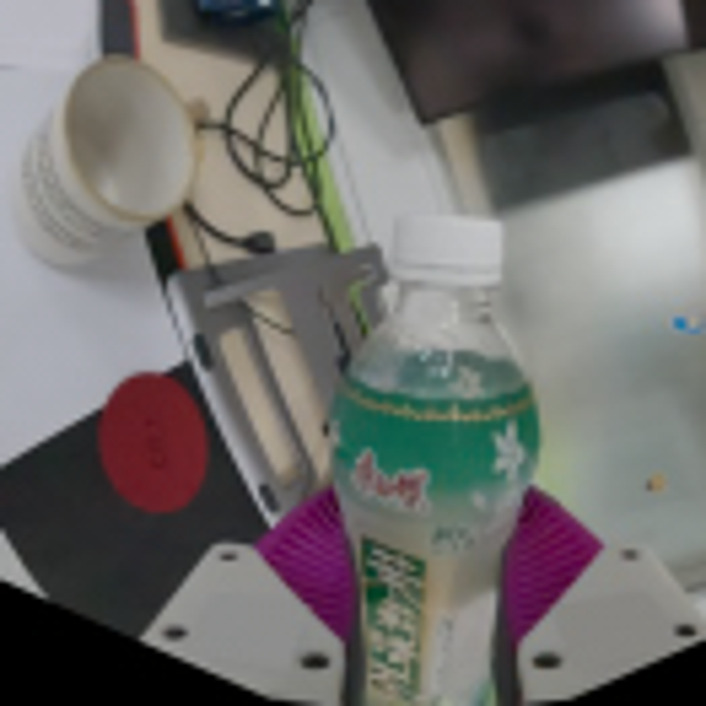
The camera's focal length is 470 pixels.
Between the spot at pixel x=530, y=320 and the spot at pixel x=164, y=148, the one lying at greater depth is the spot at pixel x=530, y=320.
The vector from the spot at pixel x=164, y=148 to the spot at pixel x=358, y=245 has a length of 29.2 cm.
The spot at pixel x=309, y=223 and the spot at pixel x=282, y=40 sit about 21.4 cm from each other.
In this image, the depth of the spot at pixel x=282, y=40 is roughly 43.5 cm.
